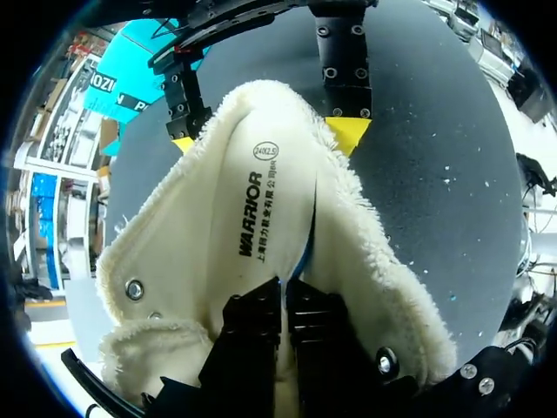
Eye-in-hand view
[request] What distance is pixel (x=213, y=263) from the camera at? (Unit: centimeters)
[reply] 9.8 centimeters
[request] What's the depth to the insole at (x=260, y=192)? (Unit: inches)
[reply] 3.9 inches
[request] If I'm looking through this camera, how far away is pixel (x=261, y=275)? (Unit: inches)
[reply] 3.9 inches
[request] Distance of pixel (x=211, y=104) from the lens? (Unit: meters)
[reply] 0.159 meters
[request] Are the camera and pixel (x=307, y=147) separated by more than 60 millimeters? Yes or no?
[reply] Yes
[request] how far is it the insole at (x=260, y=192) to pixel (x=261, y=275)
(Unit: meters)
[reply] 0.046 meters
